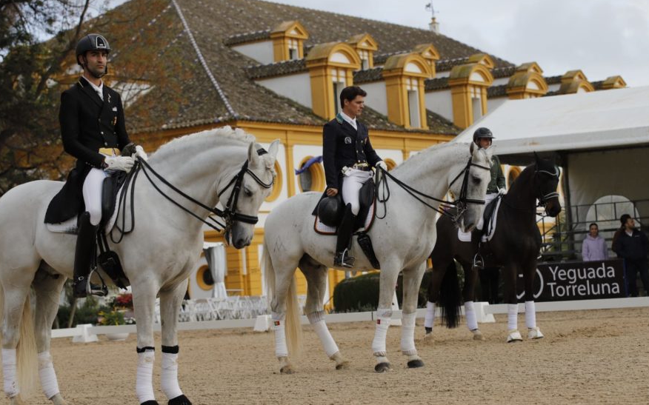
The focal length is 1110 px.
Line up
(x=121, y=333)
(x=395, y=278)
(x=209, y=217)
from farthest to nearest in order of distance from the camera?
(x=121, y=333) → (x=395, y=278) → (x=209, y=217)

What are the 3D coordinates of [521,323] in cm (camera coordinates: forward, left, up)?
(1939, -344, -211)

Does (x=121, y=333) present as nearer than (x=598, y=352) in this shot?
No

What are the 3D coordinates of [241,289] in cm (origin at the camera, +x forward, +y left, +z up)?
(3792, 284, -295)

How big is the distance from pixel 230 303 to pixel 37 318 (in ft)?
61.5

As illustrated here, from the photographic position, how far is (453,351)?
1373 centimetres

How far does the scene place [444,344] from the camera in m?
15.1

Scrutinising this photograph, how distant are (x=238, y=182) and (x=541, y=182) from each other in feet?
22.9

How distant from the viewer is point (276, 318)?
41.0ft

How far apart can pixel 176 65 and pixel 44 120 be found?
18.7 feet

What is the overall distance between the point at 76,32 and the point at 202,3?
16.9 m

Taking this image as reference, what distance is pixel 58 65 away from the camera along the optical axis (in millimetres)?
29840

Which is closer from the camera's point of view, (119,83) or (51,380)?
(51,380)

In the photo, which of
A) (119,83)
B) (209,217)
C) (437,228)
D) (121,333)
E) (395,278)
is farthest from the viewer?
(119,83)

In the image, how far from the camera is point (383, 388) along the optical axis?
9.88 m

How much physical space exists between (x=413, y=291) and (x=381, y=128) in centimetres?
3169

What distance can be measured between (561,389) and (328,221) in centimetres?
375

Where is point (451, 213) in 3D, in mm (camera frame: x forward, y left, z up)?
(11893, -1359, -119)

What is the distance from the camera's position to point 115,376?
13.5 meters

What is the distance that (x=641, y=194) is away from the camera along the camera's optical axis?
2548 centimetres

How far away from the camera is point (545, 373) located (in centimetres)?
1019

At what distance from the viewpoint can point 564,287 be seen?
21.4 m

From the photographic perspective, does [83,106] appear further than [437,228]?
No
